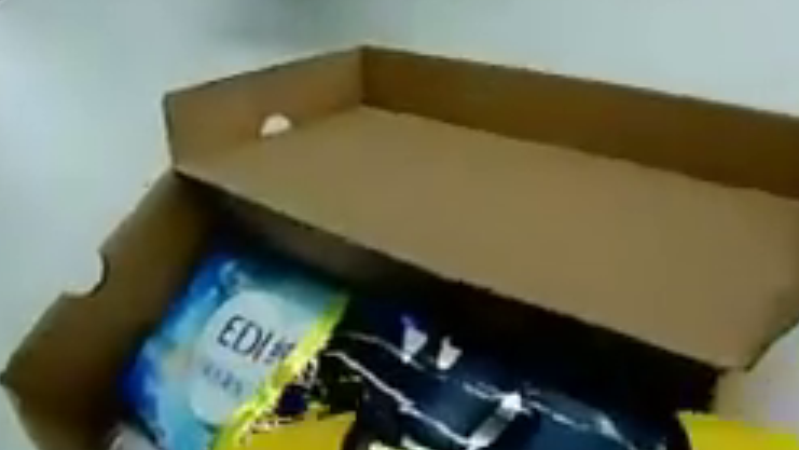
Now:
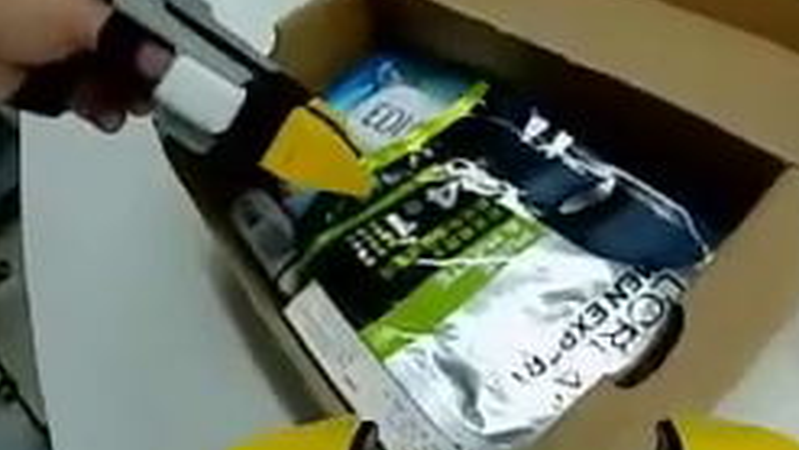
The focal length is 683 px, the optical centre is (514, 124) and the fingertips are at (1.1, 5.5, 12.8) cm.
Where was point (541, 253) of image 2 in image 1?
out of view
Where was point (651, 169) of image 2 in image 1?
[558, 374]
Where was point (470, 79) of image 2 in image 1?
[325, 284]
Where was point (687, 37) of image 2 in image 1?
[551, 185]
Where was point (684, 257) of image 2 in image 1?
out of view
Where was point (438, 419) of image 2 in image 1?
out of view
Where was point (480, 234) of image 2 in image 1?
out of view
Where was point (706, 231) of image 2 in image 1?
[635, 435]
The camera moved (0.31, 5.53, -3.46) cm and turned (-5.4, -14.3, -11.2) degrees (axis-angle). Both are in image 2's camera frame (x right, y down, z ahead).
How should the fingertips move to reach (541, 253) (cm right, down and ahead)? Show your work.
Match in image 1: out of view, so can't triangulate
Depth by eye ≈ 24.2 cm
Right of the camera = (x - centre x) * depth / focal length = (541 - 514) * 24.2 / 683 = 1.0 cm
Down from the camera = (y - centre y) * depth / focal length = (253 - 124) * 24.2 / 683 = 4.6 cm
From the fingertips = (right, down, depth) - fingertips = (1.0, 4.6, 24.2) - (1.1, 5.5, 12.8) = (-0.1, -0.9, 11.4) cm
Between the fingers? no
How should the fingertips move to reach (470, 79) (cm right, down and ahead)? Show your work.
Match in image 1: (325, 284)
Lens distortion: small
Without the rotation = (325, 284) rotated by (5.4, 14.3, 11.2) degrees = (481, 191)
Shift in y = 191 - 79 = 112 px
Pixels from centre = 191 - 124 = 67 px
Depth = (focal length * move down - pixels from centre * move ahead) / shift = (683 * 5.53 - 67 * (-3.46)) / 112 = (3776.99 - (-231.82)) / 112 = 4008.81 / 112 = 35.8 cm
Right of the camera = (x - centre x) * depth / focal length = (470 - 514) * 35.8 / 683 = -2.3 cm
Down from the camera = (y - centre y) * depth / focal length = (79 - 124) * 35.8 / 683 = -2.4 cm
From the fingertips = (right, down, depth) - fingertips = (-2.3, -2.4, 35.8) - (1.1, 5.5, 12.8) = (-3.4, -7.9, 23.0) cm
Between the fingers? no
